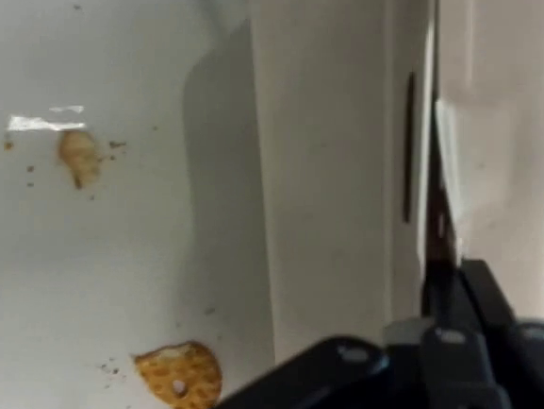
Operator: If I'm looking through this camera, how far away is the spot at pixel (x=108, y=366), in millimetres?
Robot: 255
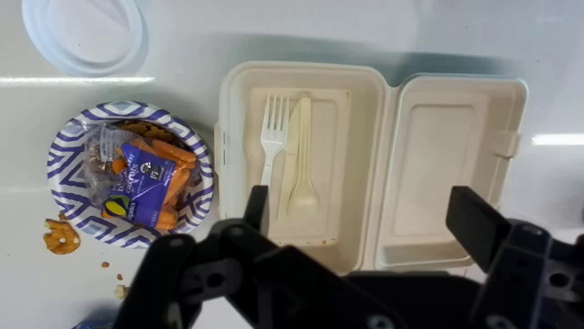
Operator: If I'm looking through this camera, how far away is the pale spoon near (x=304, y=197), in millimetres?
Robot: 383
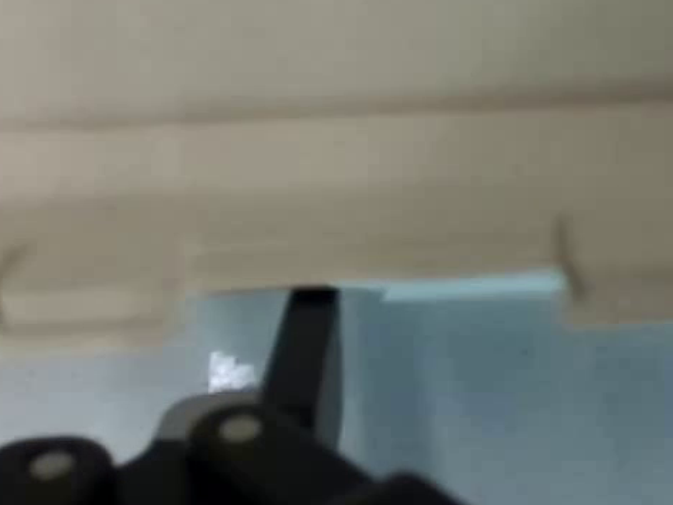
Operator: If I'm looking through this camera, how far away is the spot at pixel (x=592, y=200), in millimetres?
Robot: 198
